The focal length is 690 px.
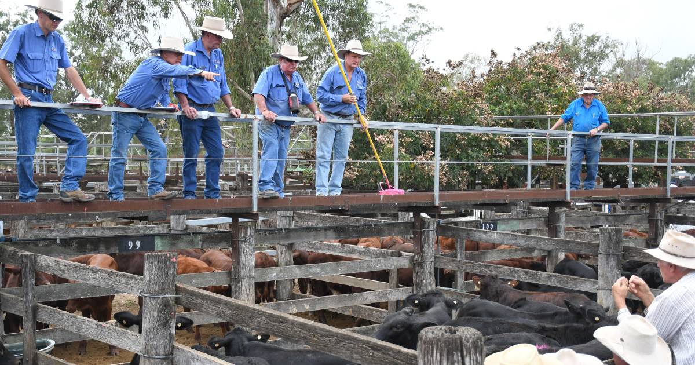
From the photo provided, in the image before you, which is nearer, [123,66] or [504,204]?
[504,204]

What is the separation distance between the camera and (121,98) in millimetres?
7344

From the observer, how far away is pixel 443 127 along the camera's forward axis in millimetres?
9188

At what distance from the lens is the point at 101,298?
9812mm

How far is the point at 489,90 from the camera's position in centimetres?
2111

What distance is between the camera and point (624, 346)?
3979 millimetres

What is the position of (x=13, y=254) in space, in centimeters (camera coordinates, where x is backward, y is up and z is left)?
(-660, -69, 320)

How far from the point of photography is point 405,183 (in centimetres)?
1733

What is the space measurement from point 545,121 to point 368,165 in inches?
243

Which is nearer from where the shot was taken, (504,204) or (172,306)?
(172,306)

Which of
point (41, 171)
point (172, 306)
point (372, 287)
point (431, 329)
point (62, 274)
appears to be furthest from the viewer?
point (41, 171)

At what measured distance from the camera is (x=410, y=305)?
28.4 feet

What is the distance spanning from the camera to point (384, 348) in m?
3.32

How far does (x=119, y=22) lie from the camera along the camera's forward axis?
2400 centimetres

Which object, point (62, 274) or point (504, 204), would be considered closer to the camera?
point (62, 274)

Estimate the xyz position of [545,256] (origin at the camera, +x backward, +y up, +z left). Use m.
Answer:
(-12.71, -1.37, -3.65)

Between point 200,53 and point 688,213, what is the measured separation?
565 inches

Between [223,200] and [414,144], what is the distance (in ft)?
35.1

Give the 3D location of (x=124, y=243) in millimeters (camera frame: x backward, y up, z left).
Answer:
(-7191, -632, 2331)

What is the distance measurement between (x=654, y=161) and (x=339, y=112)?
28.0ft

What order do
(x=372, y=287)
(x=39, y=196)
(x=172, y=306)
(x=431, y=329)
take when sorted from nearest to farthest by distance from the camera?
(x=431, y=329) → (x=172, y=306) → (x=372, y=287) → (x=39, y=196)

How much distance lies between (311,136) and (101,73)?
8.50 m

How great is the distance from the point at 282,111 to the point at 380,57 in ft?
45.0
